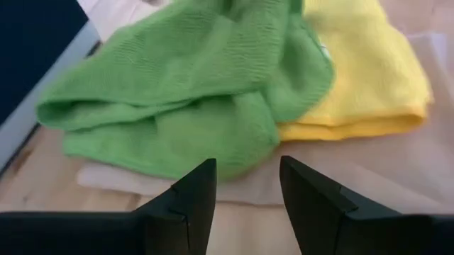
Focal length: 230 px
- distance from camera to the green towel located at [184, 92]? A rough figure will do. Tell me briefly.
- Looks like 0.14 metres.
- For alignment with the green towel located at [184, 92], how should the TCP move sideways and vertically in the tool frame? A rough figure will do. Answer in a sentence.
- Correction is 0.04 metres to the left and 0.03 metres up.
